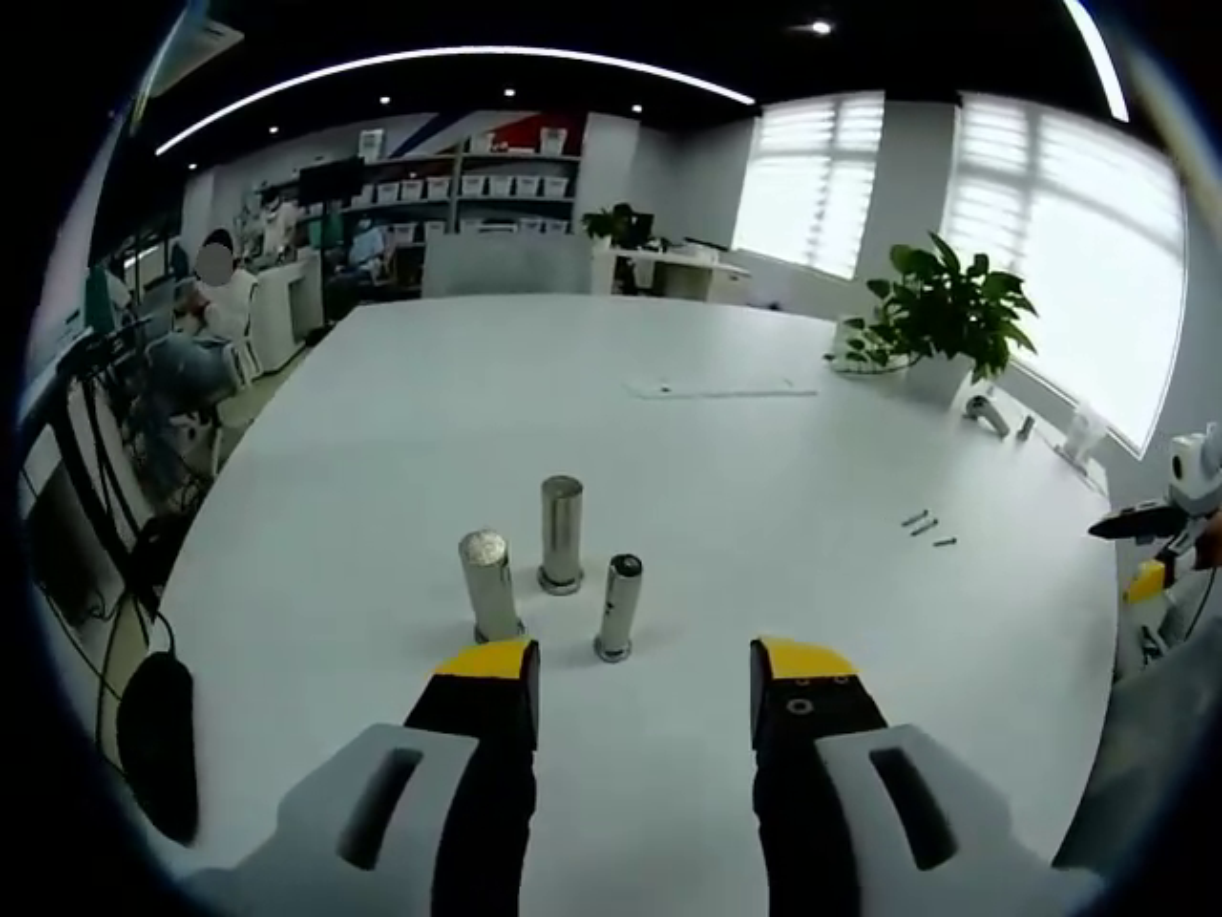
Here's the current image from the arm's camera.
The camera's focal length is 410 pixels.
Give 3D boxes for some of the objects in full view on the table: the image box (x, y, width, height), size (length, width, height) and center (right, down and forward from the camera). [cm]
silver metal cylinder: [594, 554, 49, 109]; [1.4, 1.2, 6.3]; [0.3, 6.9, 16.6] cm
silver metal cylinder: [538, 476, 46, 120]; [2.1, 1.7, 6.4]; [-2.5, 4.3, 20.1] cm

